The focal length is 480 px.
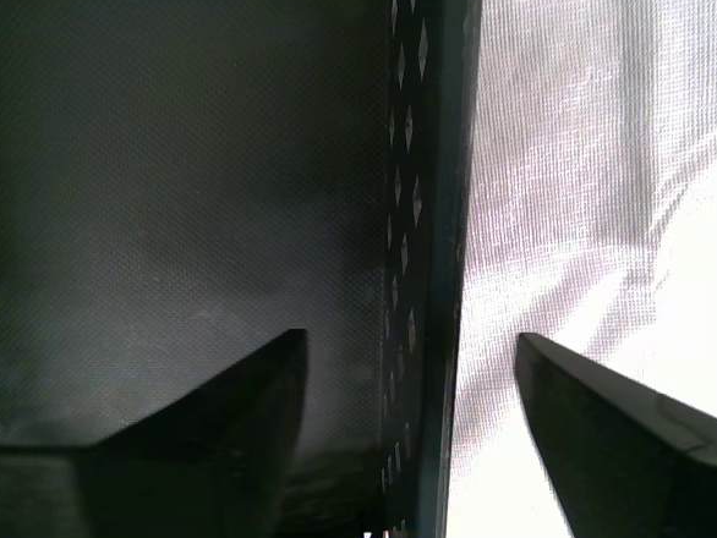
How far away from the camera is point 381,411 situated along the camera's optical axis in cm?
14.2

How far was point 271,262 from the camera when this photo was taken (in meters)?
0.129

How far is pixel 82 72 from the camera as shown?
0.379 ft

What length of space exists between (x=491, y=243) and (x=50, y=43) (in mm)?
120

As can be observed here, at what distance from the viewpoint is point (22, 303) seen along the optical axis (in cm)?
13.2

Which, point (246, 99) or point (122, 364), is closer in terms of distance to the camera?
point (246, 99)

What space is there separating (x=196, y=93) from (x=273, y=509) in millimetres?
95

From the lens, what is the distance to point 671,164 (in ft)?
0.400

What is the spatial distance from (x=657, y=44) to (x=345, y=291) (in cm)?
10.1

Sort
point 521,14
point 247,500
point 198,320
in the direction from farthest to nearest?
point 198,320, point 521,14, point 247,500

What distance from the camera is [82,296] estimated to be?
13.2 cm

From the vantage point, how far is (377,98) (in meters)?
0.117

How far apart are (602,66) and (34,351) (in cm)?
17.1

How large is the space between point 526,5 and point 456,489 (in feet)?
0.462

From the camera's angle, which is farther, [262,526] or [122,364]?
[122,364]

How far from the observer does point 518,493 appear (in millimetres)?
153

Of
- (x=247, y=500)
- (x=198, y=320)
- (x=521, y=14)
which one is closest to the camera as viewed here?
(x=247, y=500)

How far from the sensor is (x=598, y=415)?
0.070 metres

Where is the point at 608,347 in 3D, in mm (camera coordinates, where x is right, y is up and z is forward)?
(74, -23, 138)

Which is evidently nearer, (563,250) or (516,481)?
(563,250)

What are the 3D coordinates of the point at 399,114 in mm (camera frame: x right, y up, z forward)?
(9, 32, 99)

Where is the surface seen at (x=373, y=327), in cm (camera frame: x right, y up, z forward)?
(0.4, -1.6, 13.4)

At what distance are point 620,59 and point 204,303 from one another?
0.412 ft
